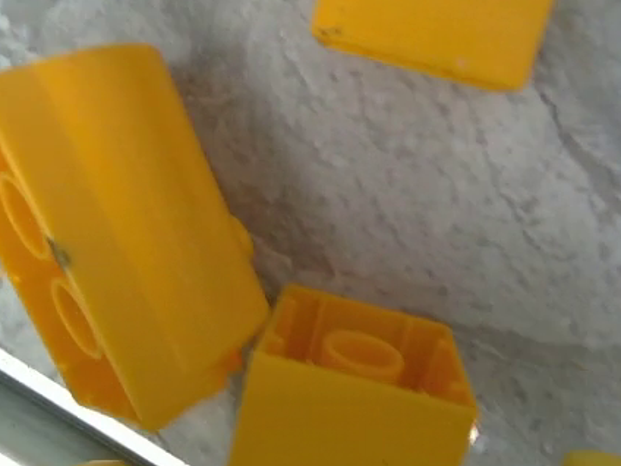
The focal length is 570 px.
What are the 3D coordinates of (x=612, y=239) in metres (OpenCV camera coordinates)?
(0.053, 0.001, 0.098)

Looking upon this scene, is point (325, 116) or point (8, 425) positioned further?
point (8, 425)

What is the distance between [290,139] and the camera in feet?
0.328

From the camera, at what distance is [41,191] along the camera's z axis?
0.227 feet

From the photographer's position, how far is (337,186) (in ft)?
0.331

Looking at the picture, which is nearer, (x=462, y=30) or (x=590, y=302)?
(x=462, y=30)

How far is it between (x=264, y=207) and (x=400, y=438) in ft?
0.154

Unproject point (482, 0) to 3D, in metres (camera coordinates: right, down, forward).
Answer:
(0.024, -0.032, 0.079)

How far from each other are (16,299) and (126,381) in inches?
2.03

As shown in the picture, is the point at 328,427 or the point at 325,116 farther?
the point at 325,116

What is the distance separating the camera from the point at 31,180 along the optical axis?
0.225ft

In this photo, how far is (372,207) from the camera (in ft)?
0.332

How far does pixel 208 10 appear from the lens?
0.317 ft

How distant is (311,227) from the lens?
10.3 centimetres

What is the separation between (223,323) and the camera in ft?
0.275

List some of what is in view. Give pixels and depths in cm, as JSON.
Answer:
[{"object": "orange brick", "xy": [350, 456], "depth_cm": 7.8}]

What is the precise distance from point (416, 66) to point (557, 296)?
1.94 inches

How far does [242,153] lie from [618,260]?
0.227 feet
